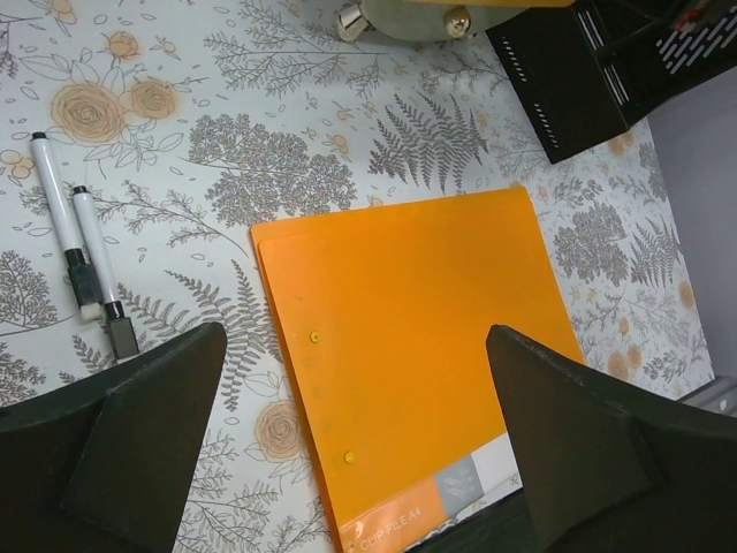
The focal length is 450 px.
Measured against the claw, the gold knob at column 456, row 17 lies right.
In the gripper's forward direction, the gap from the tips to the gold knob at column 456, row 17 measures 32.8 centimetres.
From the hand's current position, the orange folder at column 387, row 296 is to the right.
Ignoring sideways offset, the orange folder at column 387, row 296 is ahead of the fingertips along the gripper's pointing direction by 13.8 centimetres.
